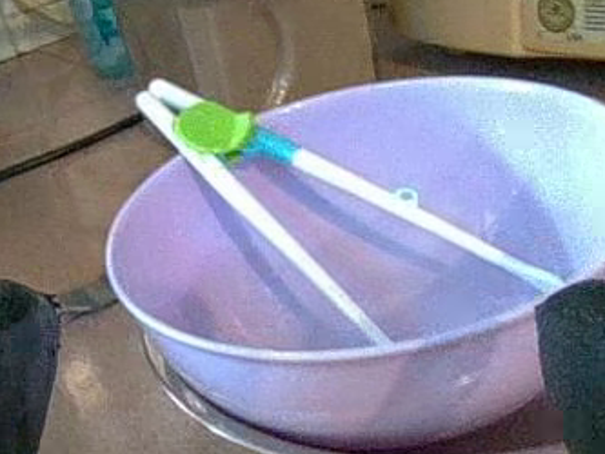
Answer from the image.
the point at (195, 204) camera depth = 23.9 cm
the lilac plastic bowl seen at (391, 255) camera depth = 25.9 cm
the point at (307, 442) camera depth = 17.8 cm
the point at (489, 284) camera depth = 24.0 cm
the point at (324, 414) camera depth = 16.6 cm
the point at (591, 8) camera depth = 34.3 cm
